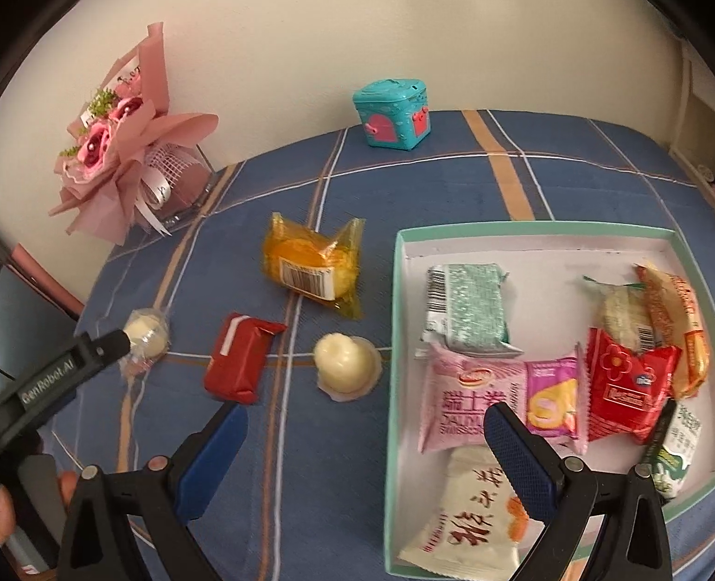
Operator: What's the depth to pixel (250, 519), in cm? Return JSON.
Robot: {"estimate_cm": 14.4}
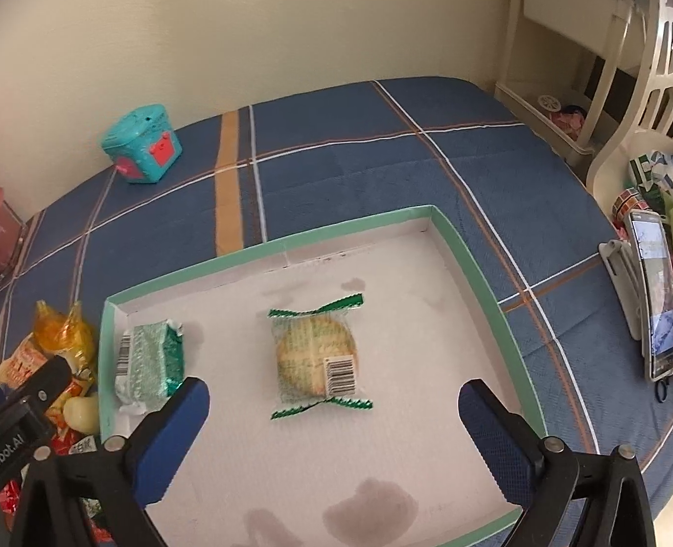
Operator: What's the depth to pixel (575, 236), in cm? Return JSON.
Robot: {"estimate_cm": 23.7}
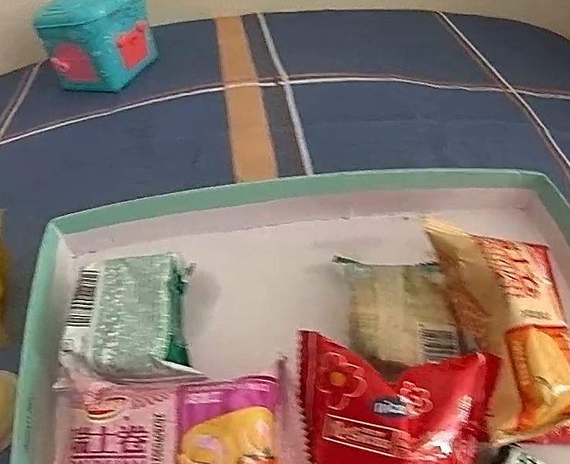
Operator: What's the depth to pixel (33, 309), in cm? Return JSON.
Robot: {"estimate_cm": 20.0}
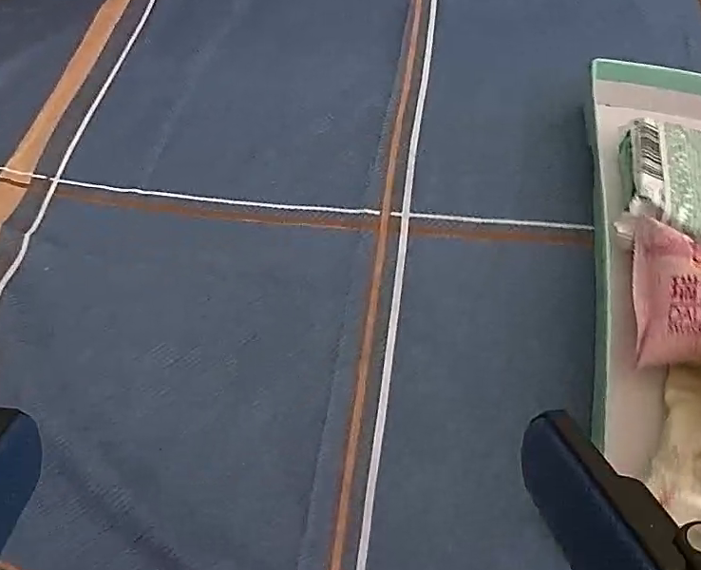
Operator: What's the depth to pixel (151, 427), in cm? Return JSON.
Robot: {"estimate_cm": 23.1}
